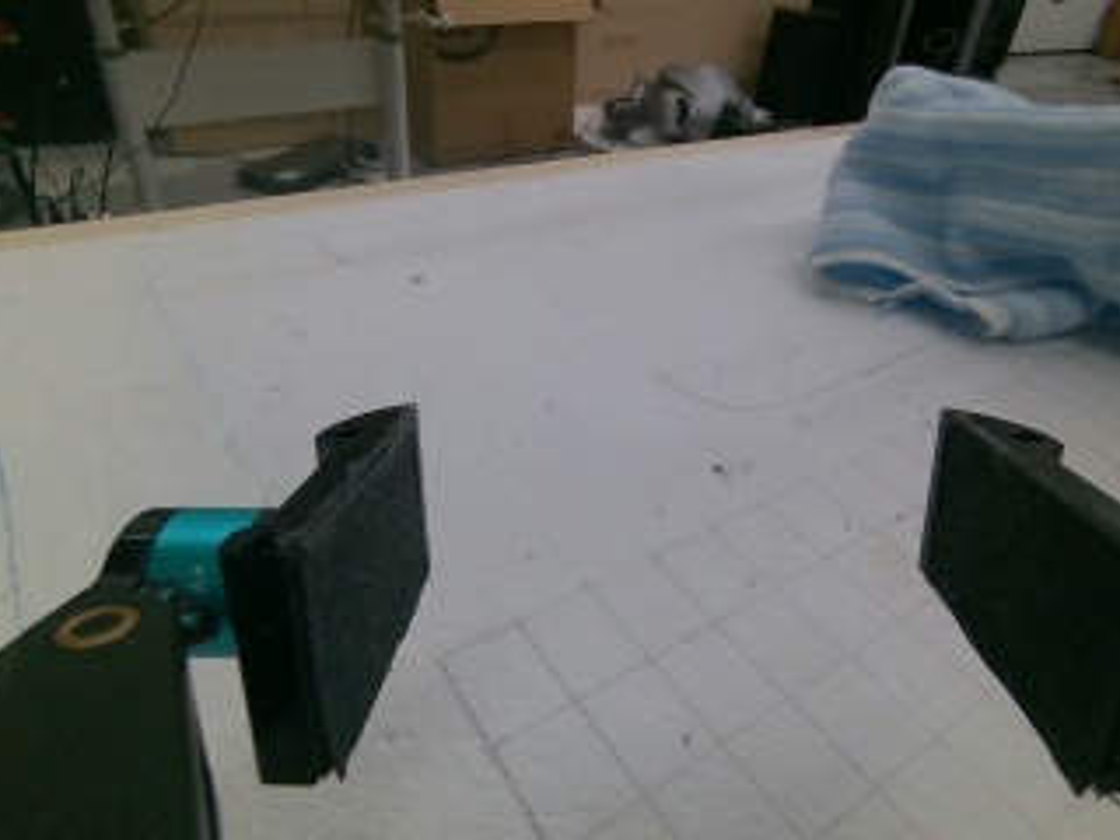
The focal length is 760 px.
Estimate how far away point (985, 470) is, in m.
0.089
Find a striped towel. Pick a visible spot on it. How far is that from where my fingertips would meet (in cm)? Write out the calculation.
Where the fingertips would meet: at (667, 470), depth ≈ 11.4 cm
Striped towel: at (1013, 215), depth ≈ 31.8 cm
Forward = object depth - fingertip depth = 31.8 - 11.4 = 20.4 cm
Right of the fingertips ≈ 16.3 cm
Down from the fingertips ≈ -9.4 cm
Total distance = √(forward² + right² + down²) = √(20.4² + 16.3² + (-9.4)²) = 27.8 cm
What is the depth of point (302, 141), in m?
2.259
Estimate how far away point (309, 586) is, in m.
0.069
